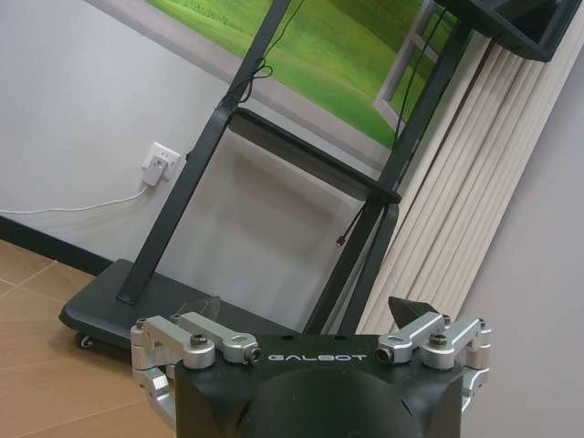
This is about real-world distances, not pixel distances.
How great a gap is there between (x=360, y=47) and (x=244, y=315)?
0.919 m

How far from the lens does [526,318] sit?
1.002 m

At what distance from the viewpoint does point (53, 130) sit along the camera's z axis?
3.182ft

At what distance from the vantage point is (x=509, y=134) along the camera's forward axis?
1.147 metres

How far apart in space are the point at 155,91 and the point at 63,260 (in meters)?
0.548

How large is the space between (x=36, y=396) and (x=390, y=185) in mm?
947

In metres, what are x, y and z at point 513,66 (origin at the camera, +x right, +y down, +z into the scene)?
(0.721, -0.502, 1.127)

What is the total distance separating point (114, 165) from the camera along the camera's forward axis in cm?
101.8

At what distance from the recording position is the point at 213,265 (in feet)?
3.684

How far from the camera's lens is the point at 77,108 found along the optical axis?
976 millimetres

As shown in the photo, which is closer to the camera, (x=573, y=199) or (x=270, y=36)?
(x=270, y=36)

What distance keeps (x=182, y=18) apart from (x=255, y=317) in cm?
90.0

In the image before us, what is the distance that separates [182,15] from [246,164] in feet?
1.491

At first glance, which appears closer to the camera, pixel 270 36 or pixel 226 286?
pixel 270 36

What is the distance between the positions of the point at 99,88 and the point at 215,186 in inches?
16.27

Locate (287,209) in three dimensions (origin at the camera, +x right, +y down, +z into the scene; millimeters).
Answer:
(3, -45, 1156)

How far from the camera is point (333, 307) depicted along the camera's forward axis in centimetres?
107.7

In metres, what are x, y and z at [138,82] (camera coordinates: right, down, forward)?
(-0.420, -0.398, 1.004)

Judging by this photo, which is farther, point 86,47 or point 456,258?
point 456,258

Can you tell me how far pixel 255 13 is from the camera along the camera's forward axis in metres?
1.053

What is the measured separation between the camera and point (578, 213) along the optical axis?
100.0 centimetres
